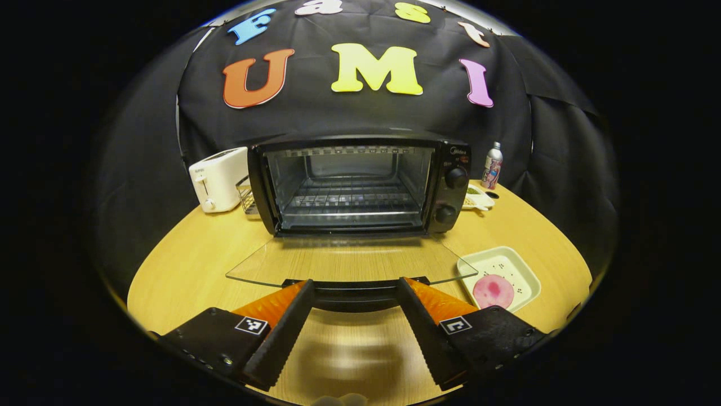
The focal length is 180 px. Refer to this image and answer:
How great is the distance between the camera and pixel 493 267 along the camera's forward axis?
0.219 meters

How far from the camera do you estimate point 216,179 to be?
314 mm

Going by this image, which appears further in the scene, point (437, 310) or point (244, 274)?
point (244, 274)

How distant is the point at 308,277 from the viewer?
0.750 feet

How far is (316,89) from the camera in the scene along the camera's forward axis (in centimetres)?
45.9

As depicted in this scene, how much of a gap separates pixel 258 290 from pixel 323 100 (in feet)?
1.952

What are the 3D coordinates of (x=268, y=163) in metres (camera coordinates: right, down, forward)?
(-0.126, -0.070, 0.224)

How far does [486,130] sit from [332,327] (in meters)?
0.873

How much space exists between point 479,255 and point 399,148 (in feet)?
0.751

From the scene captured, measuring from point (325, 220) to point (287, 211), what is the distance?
2.67 inches

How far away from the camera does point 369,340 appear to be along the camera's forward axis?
0.144 metres

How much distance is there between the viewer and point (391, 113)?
51.6 centimetres

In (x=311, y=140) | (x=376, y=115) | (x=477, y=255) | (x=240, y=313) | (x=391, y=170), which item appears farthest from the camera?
(x=376, y=115)

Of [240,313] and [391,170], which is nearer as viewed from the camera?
[240,313]

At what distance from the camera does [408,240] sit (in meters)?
0.297

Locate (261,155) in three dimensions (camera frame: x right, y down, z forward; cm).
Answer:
(-13.1, -7.8, 20.6)

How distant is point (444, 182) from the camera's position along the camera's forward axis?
0.233 metres

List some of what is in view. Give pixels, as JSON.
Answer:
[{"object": "light wooden worktop", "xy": [192, 254]}]
